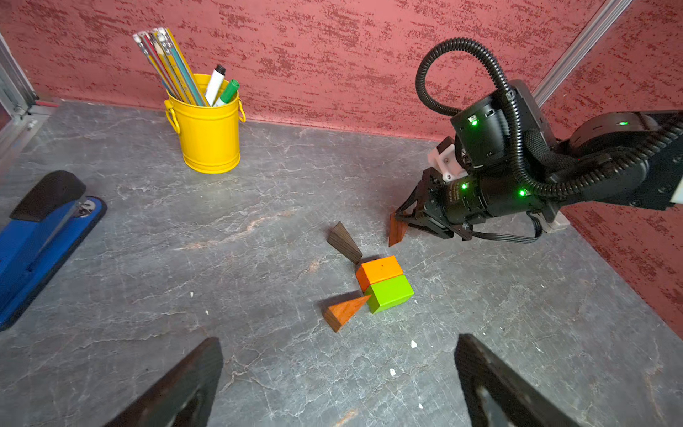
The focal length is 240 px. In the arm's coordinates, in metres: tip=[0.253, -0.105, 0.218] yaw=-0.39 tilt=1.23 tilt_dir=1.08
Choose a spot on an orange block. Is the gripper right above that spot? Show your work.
Orange block: at (378, 270)
Spot straight below the gripper: (283, 410)
Error right in the image ≈ 0.110 m
Error up in the image ≈ 0.151 m
Image right, in the arm's axes = (cos(yaw), sin(yaw)) = (cos(-0.39), sin(-0.39)) = (0.925, -0.380)
Image up, in the arm's axes = (-sin(yaw), cos(yaw)) = (0.380, 0.925)
Move = error right × image right + error up × image up = 0.110 × (0.925, -0.380) + 0.151 × (0.380, 0.925) = (0.159, 0.098) m
New position = tip + move = (0.253, -0.105) + (0.159, 0.098) = (0.412, -0.007) m
Length of the move = √(0.159² + 0.098²) = 0.187 m
Lined up (within 0.02 m)? 0.187 ≥ 0.02, so no
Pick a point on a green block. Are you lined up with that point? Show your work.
Green block: at (390, 292)
Spot straight below the gripper: (283, 410)
Error right in the image ≈ 0.123 m
Error up in the image ≈ 0.121 m
Image right, in the arm's axes = (cos(yaw), sin(yaw)) = (cos(-0.39), sin(-0.39)) = (0.925, -0.380)
Image up, in the arm's axes = (-sin(yaw), cos(yaw)) = (0.380, 0.925)
Move = error right × image right + error up × image up = 0.123 × (0.925, -0.380) + 0.121 × (0.380, 0.925) = (0.160, 0.065) m
New position = tip + move = (0.253, -0.105) + (0.160, 0.065) = (0.413, -0.040) m
Length of the move = √(0.160² + 0.065²) = 0.173 m
Lined up (within 0.02 m)? 0.173 ≥ 0.02, so no
